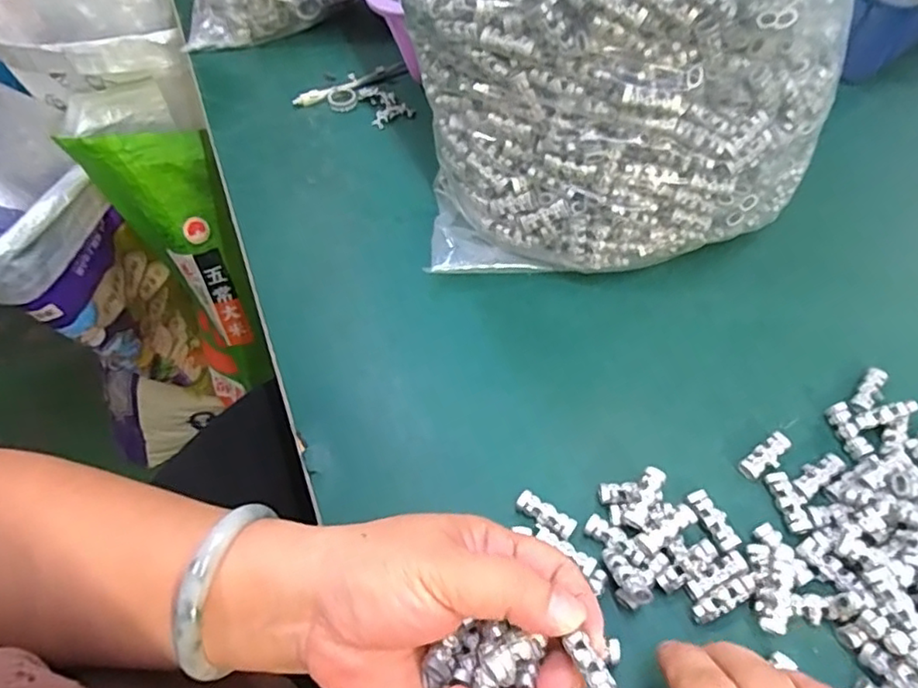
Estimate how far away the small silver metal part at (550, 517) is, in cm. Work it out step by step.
Opposite edges: (517, 497), (572, 533)
True size ≈ 3.2 cm
Size in pixels = √((572 - 517)² + (533 - 497)²) = 66 px
Focal length ≈ 620 px
Distance = focal length × true size / size in pixels = 620 × 3.2 / 66 = 30.1 cm
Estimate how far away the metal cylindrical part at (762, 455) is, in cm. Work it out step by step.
Opposite edges: (745, 477), (787, 437)
True size ≈ 3.0 cm
Size in pixels = √((787 - 745)² + (477 - 437)²) = 58 px
Distance = focal length × true size / size in pixels = 620 × 3.0 / 58 = 32.1 cm
